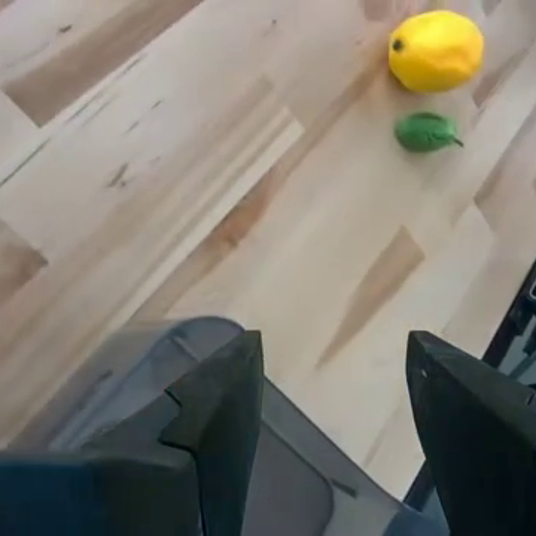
how do i move the hand so it points straight at the yellow lemon seen at (x=436, y=42), left/right and up/down
A: right: 7.5 centimetres, then down: 8.7 centimetres B: right: 7.5 centimetres, then up: 8.7 centimetres C: left: 7.5 centimetres, then up: 8.7 centimetres D: left: 7.5 centimetres, then down: 8.7 centimetres
B: right: 7.5 centimetres, then up: 8.7 centimetres
In gripper coordinates, how is the green toy vegetable seen at (x=428, y=133) offset from the fingertips?
A: right: 7.7 centimetres, then up: 3.3 centimetres, then forward: 23.7 centimetres B: right: 7.7 centimetres, then down: 3.3 centimetres, then forward: 23.7 centimetres C: left: 7.7 centimetres, then up: 3.3 centimetres, then forward: 23.7 centimetres D: left: 7.7 centimetres, then down: 3.3 centimetres, then forward: 23.7 centimetres
A: right: 7.7 centimetres, then up: 3.3 centimetres, then forward: 23.7 centimetres
For this image, determine the depth of the yellow lemon seen at (x=436, y=42).
A: 43.0 centimetres B: 29.2 centimetres
B: 29.2 centimetres
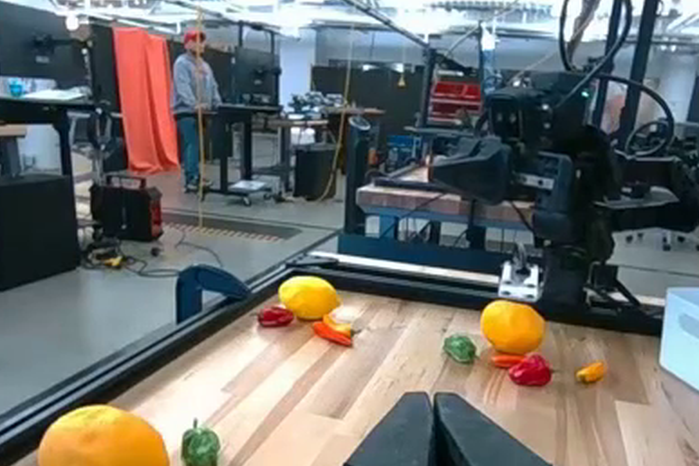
how do i move the hand so it points straight at the round yellow-orange lemon seen at (x=103, y=459), left/right and up/down
A: right: 17.4 centimetres, then up: 13.6 centimetres B: left: 17.4 centimetres, then down: 13.6 centimetres C: left: 17.4 centimetres, then up: 13.6 centimetres D: right: 17.4 centimetres, then down: 13.6 centimetres
B: left: 17.4 centimetres, then down: 13.6 centimetres
In gripper coordinates, how is the green pepper seen at (x=201, y=439) offset from the fingertips?
A: left: 13.5 centimetres, then down: 15.6 centimetres, then forward: 24.9 centimetres B: right: 13.5 centimetres, then up: 15.6 centimetres, then forward: 24.9 centimetres C: left: 13.5 centimetres, then up: 15.6 centimetres, then forward: 24.9 centimetres D: right: 13.5 centimetres, then down: 15.6 centimetres, then forward: 24.9 centimetres
A: left: 13.5 centimetres, then down: 15.6 centimetres, then forward: 24.9 centimetres
For this image, determine the depth of the round yellow-orange lemon seen at (x=103, y=459).
A: 60.8 centimetres B: 195.1 centimetres C: 33.9 centimetres D: 108.9 centimetres
C: 33.9 centimetres
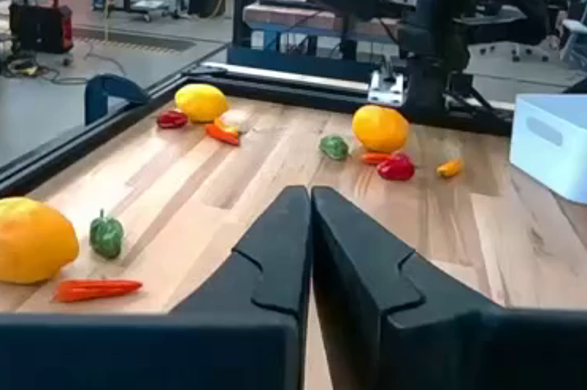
how do i move the hand so it points straight at the round yellow-orange lemon seen at (x=21, y=244), left/right and up/down
A: right: 17.4 centimetres, then down: 13.6 centimetres B: left: 17.4 centimetres, then up: 13.6 centimetres C: right: 17.4 centimetres, then up: 13.6 centimetres D: left: 17.4 centimetres, then down: 13.6 centimetres
D: left: 17.4 centimetres, then down: 13.6 centimetres
In gripper coordinates, how is the green pepper seen at (x=107, y=227) offset from the fingertips?
A: right: 13.4 centimetres, then down: 15.6 centimetres, then forward: 24.9 centimetres B: left: 13.4 centimetres, then down: 15.6 centimetres, then forward: 24.9 centimetres C: right: 13.4 centimetres, then up: 15.6 centimetres, then forward: 24.9 centimetres D: left: 13.4 centimetres, then up: 15.6 centimetres, then forward: 24.9 centimetres
B: left: 13.4 centimetres, then down: 15.6 centimetres, then forward: 24.9 centimetres
For this image, determine the depth of the round yellow-orange lemon seen at (x=21, y=244).
A: 33.9 centimetres B: 74.4 centimetres
A: 33.9 centimetres
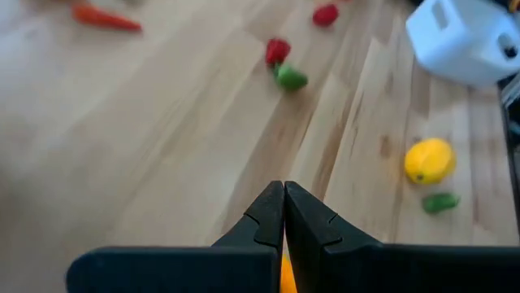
For this image, determine the depth of the round yellow-orange lemon seen at (x=431, y=159).
A: 7.3 centimetres B: 18.9 centimetres C: 30.3 centimetres D: 11.8 centimetres
C: 30.3 centimetres
